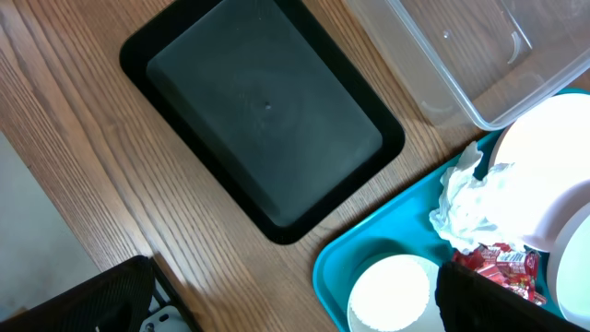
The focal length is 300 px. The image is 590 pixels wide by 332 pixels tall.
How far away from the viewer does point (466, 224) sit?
318 mm

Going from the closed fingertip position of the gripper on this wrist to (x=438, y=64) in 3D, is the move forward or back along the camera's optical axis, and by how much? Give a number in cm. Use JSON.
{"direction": "forward", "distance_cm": 16.5}

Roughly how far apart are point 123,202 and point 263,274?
0.18 metres

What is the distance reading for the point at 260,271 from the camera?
1.163ft

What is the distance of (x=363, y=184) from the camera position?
13.88 inches

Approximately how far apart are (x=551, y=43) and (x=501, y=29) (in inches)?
2.18

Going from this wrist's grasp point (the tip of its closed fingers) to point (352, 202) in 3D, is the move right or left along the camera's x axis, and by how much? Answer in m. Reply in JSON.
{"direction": "right", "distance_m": 0.068}

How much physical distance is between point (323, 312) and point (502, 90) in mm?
329

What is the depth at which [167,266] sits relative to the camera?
0.35 m

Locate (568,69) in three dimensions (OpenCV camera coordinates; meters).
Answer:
(0.252, -0.091, 0.275)

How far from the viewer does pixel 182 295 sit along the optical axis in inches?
13.75

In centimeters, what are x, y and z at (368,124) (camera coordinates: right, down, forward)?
(8.5, -5.0, 35.6)

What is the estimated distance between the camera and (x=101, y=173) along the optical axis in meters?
0.34

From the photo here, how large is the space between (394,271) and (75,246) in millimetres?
371

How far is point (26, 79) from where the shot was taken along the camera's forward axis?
1.086ft

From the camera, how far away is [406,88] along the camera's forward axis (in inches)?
14.07

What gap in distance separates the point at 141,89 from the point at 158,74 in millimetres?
26

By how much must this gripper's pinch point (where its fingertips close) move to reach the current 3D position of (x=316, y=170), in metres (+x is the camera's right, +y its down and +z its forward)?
(0.025, -0.030, 0.259)

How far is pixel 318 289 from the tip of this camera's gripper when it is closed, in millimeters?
282

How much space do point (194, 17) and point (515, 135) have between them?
393 mm

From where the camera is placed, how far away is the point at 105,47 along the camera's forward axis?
1.102ft

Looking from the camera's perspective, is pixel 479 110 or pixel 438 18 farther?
pixel 438 18

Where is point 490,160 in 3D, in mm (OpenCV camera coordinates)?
(221, -7, 338)
